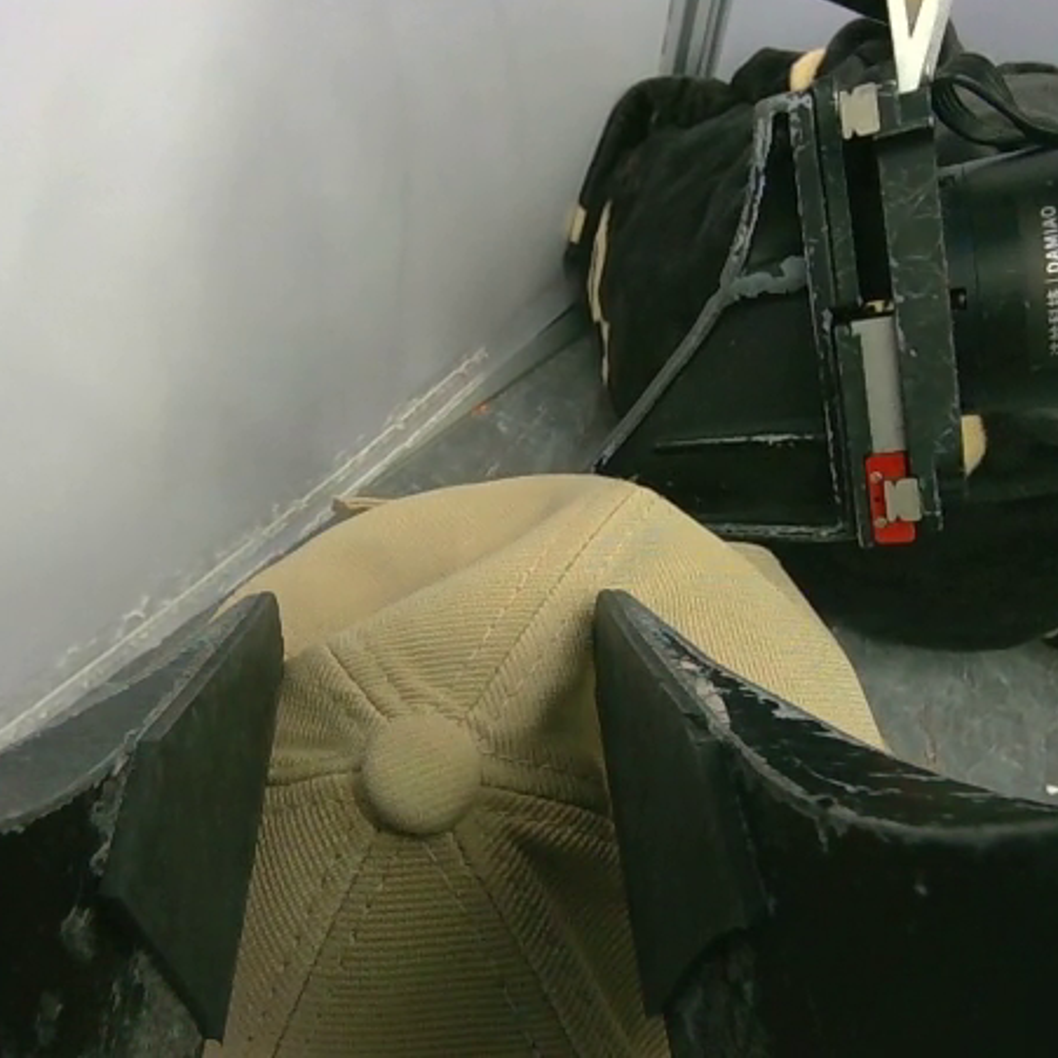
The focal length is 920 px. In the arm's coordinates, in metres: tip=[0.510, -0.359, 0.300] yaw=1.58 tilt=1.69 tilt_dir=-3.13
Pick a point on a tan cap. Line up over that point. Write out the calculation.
Tan cap: pixel (437, 911)
Where the gripper would land: (433, 611)
Gap right in the picture ≈ 0.001 m
Gap up in the picture ≈ -0.044 m
Picture right, in the arm's axes = (cos(yaw), sin(yaw)) = (cos(1.58), sin(1.58)) = (-0.009, 1.000)
Picture up, in the arm's axes = (-sin(yaw), cos(yaw)) = (-1.000, -0.009)
Move = gap right * picture right + gap up * picture up = 0.001 * (-0.009, 1.000) + (-0.044) * (-1.000, -0.009) = (0.044, 0.001) m
Goal = tip + move = (0.510, -0.359) + (0.044, 0.001) = (0.554, -0.358) m
Distance to move = sqrt(0.044^2 + 0.001^2) = 0.044 m
Lined up already (within 0.02 m)? 0.044 >= 0.02, so no
